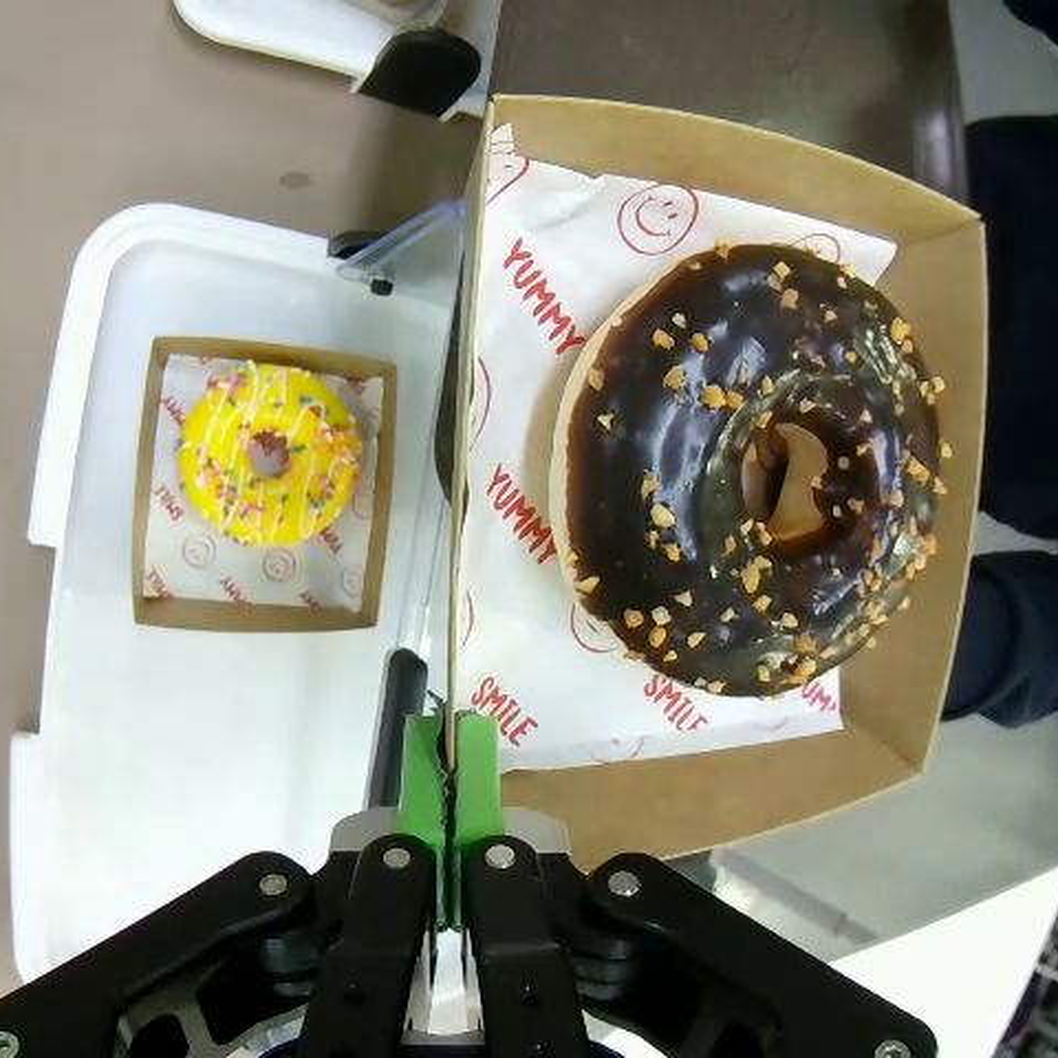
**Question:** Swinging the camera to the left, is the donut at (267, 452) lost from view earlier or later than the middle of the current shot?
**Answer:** Later

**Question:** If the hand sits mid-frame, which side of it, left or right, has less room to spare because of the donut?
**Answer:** Left

